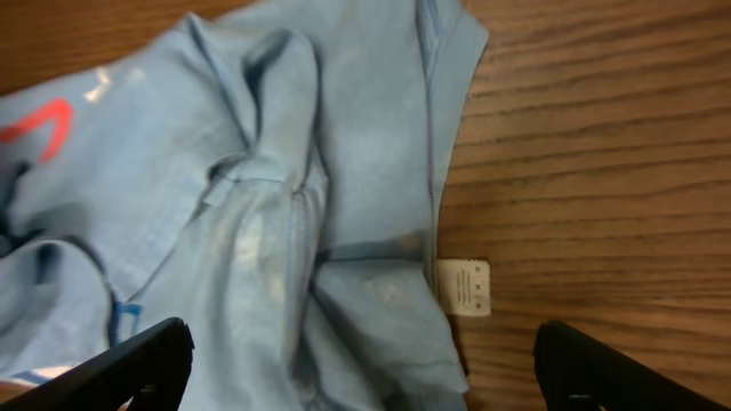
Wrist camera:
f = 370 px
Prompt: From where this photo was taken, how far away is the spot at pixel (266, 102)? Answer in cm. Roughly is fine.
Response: 19 centimeters

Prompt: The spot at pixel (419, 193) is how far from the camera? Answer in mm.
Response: 177 millimeters

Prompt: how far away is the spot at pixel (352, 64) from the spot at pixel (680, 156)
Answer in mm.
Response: 147 millimeters

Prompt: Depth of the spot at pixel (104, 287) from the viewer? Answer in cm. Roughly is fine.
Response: 22 centimeters

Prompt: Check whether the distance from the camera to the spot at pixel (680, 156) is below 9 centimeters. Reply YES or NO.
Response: NO

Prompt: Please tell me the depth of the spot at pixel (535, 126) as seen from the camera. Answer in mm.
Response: 163 millimeters

